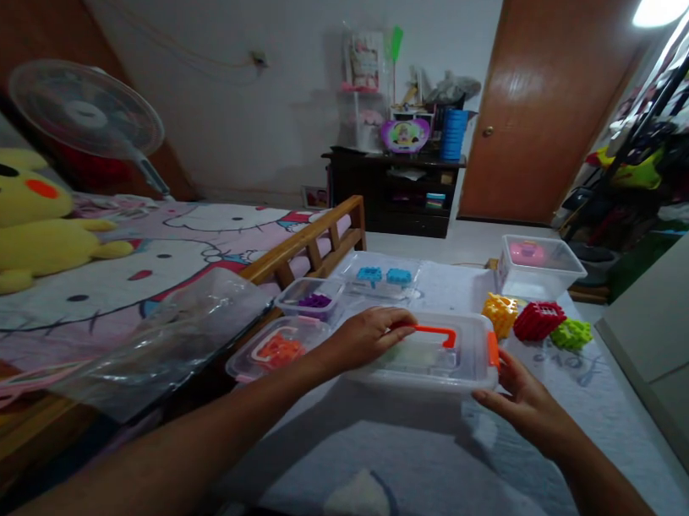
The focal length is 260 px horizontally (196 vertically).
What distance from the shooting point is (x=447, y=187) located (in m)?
1.67

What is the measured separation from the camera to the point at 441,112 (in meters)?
1.69

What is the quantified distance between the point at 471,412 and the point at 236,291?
1.554ft

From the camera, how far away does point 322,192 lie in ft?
8.75

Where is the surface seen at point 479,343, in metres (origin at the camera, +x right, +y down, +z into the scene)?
(0.177, 0.154, 0.312)

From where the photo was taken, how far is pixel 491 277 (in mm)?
623

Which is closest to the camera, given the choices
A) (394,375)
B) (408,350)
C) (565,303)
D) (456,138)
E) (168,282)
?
(394,375)

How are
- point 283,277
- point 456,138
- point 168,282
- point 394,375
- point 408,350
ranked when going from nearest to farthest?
1. point 394,375
2. point 408,350
3. point 283,277
4. point 168,282
5. point 456,138

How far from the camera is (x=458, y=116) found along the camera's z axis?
1.54 meters

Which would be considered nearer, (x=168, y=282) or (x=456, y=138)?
(x=168, y=282)

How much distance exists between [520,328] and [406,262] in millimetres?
367

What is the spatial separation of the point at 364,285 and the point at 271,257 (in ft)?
0.78

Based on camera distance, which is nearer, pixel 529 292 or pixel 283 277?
pixel 529 292

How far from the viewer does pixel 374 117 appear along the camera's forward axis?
1824 millimetres

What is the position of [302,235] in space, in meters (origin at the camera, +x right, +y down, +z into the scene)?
(-0.107, -0.080, 0.783)

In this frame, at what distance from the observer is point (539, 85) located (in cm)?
151.5

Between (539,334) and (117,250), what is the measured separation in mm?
1238

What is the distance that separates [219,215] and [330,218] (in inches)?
25.82

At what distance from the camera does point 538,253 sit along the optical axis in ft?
3.73

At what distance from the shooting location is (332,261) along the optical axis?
992mm

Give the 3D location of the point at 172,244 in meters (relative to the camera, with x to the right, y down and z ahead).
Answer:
(-0.576, -0.057, 1.114)

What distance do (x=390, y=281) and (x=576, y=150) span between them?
2.23 meters

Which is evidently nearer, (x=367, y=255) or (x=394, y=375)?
(x=394, y=375)
